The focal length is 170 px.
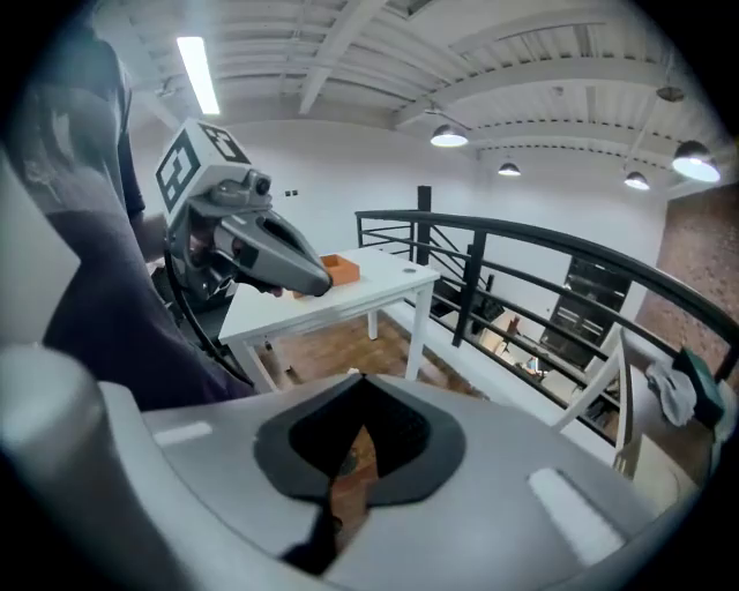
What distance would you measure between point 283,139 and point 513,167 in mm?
4599

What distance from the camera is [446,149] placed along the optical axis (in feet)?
10.172

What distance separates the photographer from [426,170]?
3.177 metres

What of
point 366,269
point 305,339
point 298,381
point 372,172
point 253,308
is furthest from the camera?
point 372,172

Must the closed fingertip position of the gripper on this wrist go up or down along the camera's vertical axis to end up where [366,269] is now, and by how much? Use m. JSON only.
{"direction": "up", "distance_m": 0.162}

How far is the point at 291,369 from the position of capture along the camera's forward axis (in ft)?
4.293

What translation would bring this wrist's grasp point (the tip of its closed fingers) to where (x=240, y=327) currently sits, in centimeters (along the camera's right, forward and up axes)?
(-37.6, 34.5, -5.3)

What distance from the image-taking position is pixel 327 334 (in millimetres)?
1670

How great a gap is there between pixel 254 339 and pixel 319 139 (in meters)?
3.211

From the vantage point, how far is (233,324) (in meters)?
0.461

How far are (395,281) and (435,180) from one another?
3.871m

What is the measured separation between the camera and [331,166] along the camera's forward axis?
8.345 feet

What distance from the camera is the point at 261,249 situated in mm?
108

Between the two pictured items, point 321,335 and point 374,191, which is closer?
point 321,335

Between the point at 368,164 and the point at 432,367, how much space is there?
10.786 ft

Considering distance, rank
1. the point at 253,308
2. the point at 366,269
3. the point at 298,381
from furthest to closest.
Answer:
the point at 298,381 → the point at 366,269 → the point at 253,308

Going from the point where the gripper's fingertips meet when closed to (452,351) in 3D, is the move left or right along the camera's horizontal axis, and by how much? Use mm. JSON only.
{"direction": "right", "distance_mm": 651}

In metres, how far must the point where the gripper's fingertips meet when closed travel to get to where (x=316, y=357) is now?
1.478

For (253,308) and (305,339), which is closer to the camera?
(253,308)

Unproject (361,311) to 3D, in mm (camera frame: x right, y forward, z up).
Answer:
(-24, 611, -67)

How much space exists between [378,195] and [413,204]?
2.803ft

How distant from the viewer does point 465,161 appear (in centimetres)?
340.4

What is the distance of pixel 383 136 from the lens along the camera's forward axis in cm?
258.2

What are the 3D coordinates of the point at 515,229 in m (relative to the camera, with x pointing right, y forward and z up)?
(0.827, 0.784, 0.355)

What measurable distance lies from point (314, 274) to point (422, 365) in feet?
4.460

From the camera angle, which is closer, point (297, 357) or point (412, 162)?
point (297, 357)

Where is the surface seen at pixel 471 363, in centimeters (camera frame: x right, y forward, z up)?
(75.2, 112.0, -52.0)
